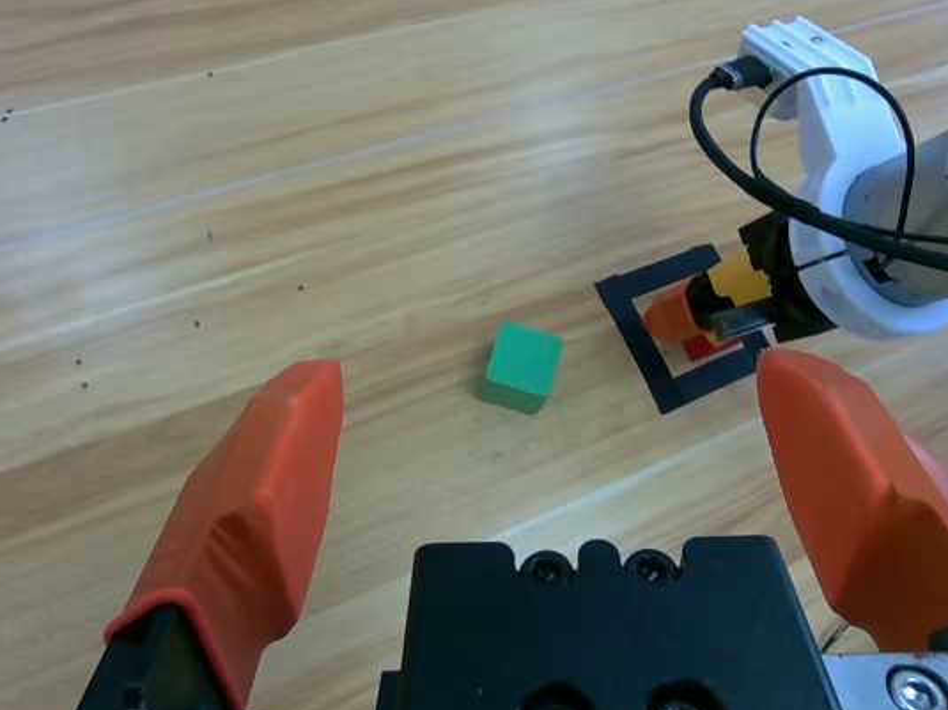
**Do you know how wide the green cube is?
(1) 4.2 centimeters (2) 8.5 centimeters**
(1)

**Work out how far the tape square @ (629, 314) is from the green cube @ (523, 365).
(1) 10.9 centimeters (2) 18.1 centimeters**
(1)

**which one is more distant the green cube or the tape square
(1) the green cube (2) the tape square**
(2)

